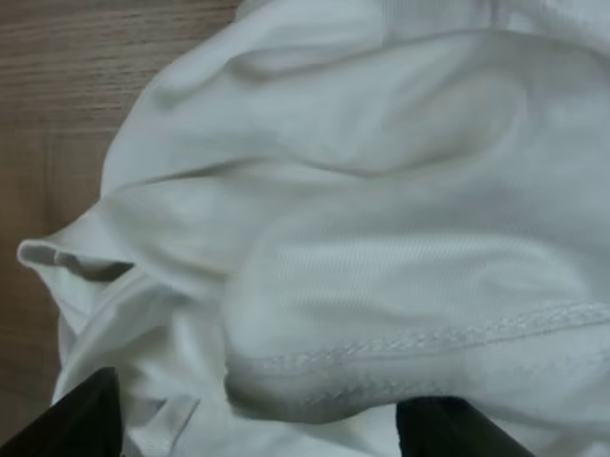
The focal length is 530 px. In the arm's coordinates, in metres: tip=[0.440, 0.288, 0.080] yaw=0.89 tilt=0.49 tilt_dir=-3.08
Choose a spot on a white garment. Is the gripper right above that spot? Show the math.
White garment: pixel (453, 176)
Going straight down, the gripper lands at: (281, 383)
Offset right in the image ~ 0.028 m
Offset up in the image ~ 0.040 m
Image right, in the arm's axes = (cos(yaw), sin(yaw)) = (cos(0.89), sin(0.89)) = (0.629, 0.777)
Image up, in the arm's axes = (-sin(yaw), cos(yaw)) = (-0.777, 0.629)
Move = offset right * image right + offset up * image up = 0.028 * (0.629, 0.777) + 0.040 * (-0.777, 0.629) = (-0.013, 0.047) m
New position = tip + move = (0.440, 0.288) + (-0.013, 0.047) = (0.427, 0.335) m
Distance to move = sqrt((-0.013)**2 + 0.047**2) = 0.049 m
Lined up (within 0.02 m)? 0.049 >= 0.02, so no
